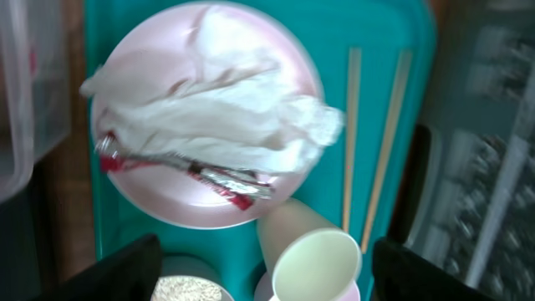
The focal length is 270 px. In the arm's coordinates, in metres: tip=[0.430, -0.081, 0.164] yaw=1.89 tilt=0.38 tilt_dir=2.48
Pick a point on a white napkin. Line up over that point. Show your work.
White napkin: at (232, 119)
Going straight down, the gripper lands at: (217, 158)
Gap right in the image ≈ 0.020 m
Gap up in the image ≈ 0.025 m
Image right, in the arm's axes = (cos(yaw), sin(yaw)) = (cos(1.89), sin(1.89)) = (-0.314, 0.949)
Image up, in the arm's axes = (-sin(yaw), cos(yaw)) = (-0.949, -0.314)
Move = gap right × image right + gap up × image up = 0.020 × (-0.314, 0.949) + 0.025 × (-0.949, -0.314) = (-0.030, 0.011) m
Goal = tip + move = (0.430, -0.081) + (-0.030, 0.011) = (0.400, -0.070) m
Length of the move = √((-0.030)² + 0.011²) = 0.032 m
Lined up already (within 0.02 m)? 0.032 ≥ 0.02, so no
